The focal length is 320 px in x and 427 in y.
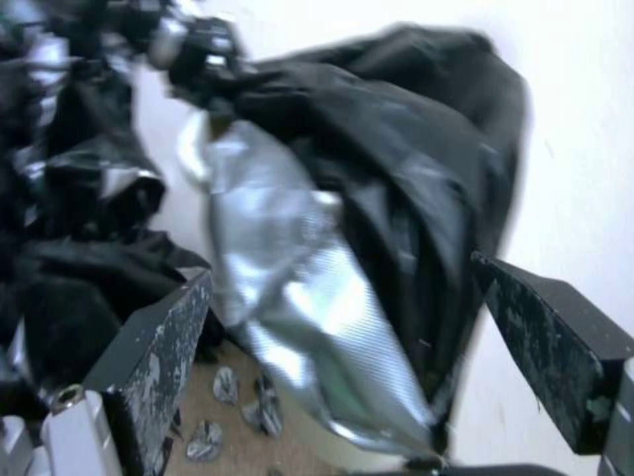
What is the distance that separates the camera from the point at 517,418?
1.631ft

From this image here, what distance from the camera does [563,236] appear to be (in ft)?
1.412

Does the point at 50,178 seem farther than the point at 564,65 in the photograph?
Yes

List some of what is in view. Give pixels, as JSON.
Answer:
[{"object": "bag", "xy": [369, 198]}]

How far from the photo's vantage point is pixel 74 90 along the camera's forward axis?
0.658 m

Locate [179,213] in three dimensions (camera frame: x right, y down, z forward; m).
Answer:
(-0.304, -0.047, 0.719)

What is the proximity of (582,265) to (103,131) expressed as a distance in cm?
82.0

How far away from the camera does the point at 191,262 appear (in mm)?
625

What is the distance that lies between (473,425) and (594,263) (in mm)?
256

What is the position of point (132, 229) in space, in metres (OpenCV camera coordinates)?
(-0.378, -0.019, 0.661)

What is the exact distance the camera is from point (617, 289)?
416 mm

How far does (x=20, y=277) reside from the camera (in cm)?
39.8

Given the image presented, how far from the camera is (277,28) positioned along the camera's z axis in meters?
0.549

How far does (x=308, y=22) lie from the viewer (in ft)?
1.721

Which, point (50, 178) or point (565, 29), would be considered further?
point (50, 178)

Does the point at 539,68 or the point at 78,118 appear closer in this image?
the point at 539,68

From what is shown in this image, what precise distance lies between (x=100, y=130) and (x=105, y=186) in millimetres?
99

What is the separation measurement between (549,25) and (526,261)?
0.232m
